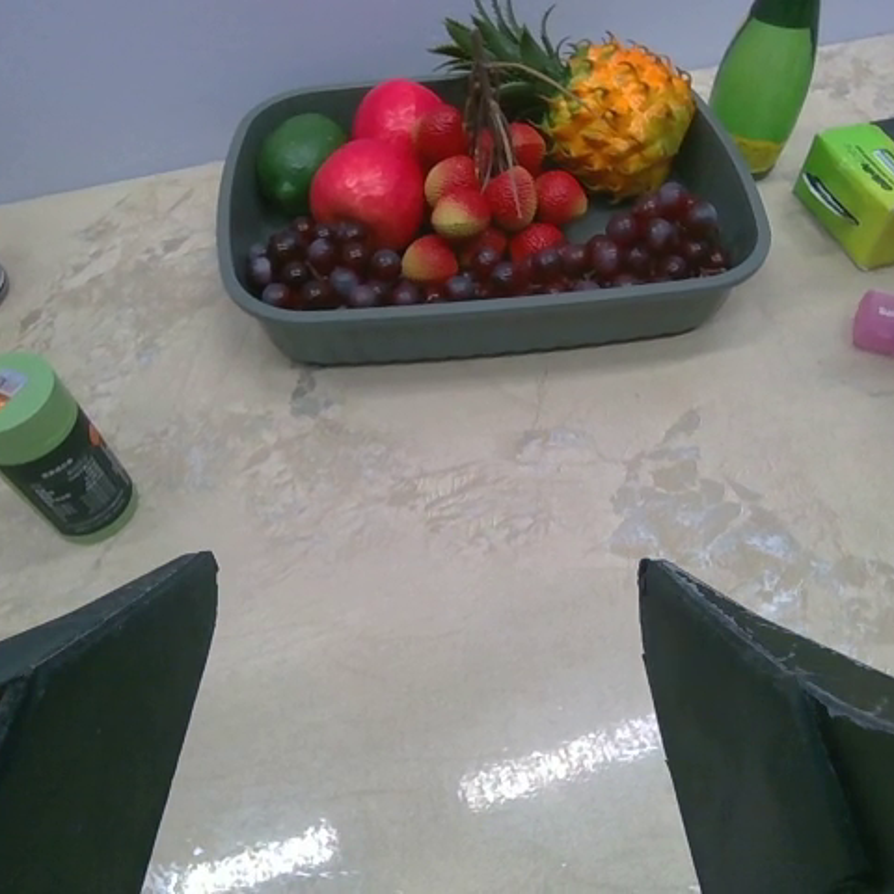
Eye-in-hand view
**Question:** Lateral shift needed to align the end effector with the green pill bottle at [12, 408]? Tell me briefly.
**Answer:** 0.198 meters to the left, more or less.

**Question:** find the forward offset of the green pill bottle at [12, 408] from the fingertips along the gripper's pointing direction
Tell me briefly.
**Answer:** Around 0.155 meters forward.

